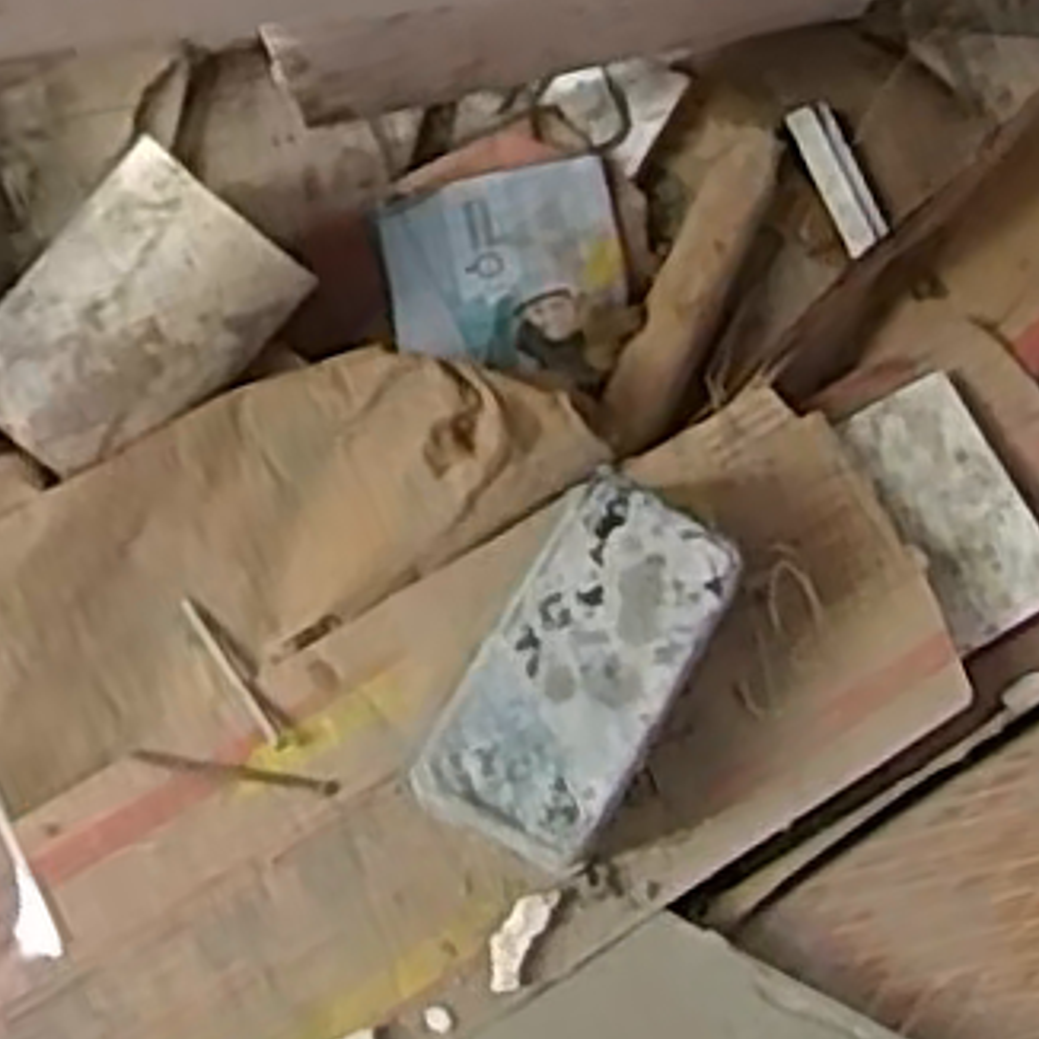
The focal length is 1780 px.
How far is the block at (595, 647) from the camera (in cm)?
66.0
